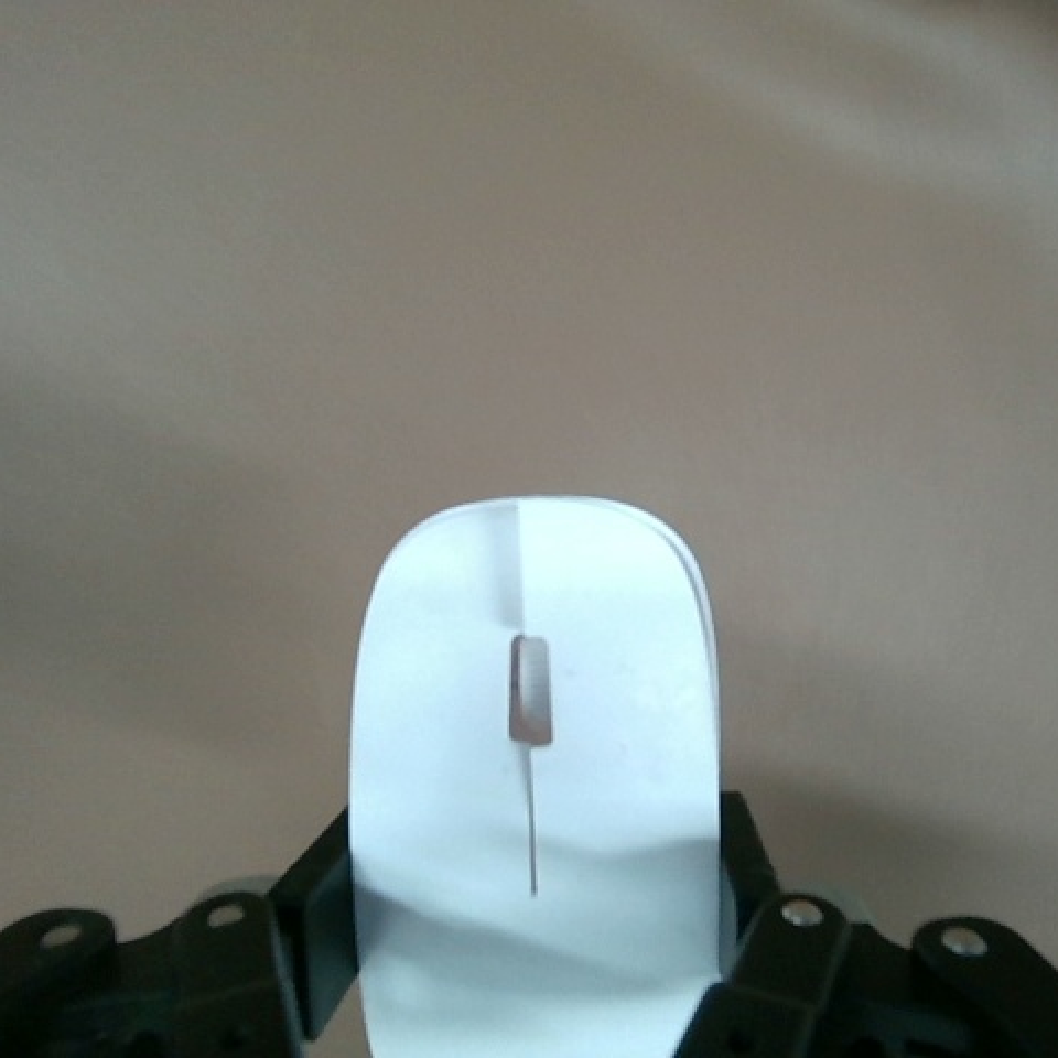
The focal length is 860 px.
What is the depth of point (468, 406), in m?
0.369
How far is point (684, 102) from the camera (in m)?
0.381
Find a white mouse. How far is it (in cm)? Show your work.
Position in the image: (534, 728)
Edge pixels: (351, 778), (717, 778)
Span in pixels = 717 - 351 = 366 px
Real span ≈ 5.8 cm
Distance from the camera = focal length · real span / span in pixels = 860 · 5.8 / 366 = 13.6 cm
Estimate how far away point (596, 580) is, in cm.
13.4
